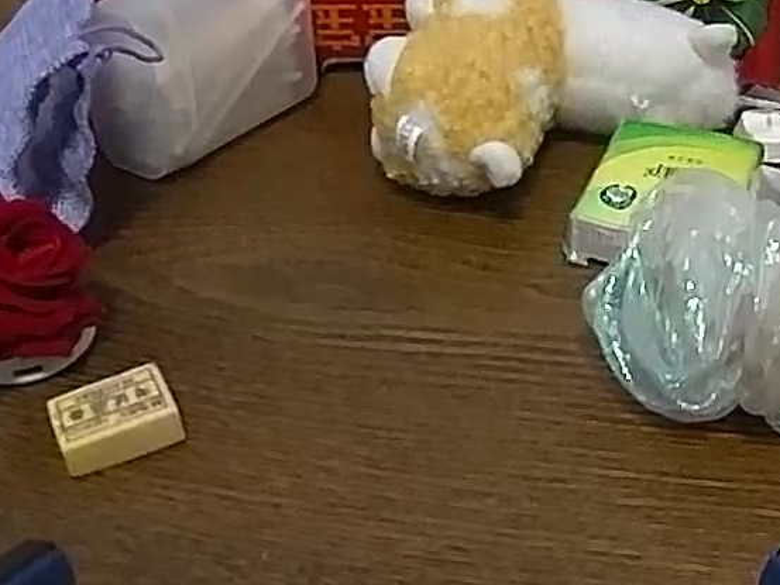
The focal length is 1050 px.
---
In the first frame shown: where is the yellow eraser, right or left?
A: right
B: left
B: left
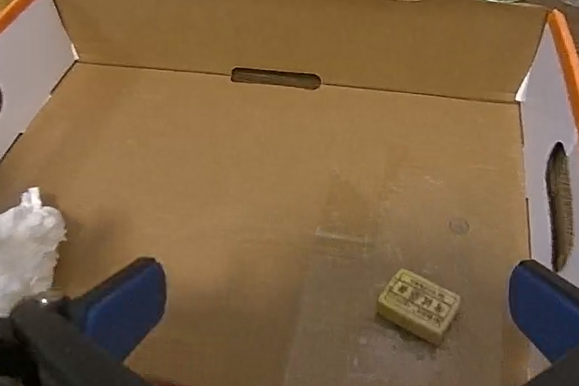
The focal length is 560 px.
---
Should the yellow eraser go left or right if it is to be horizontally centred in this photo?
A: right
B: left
B: left
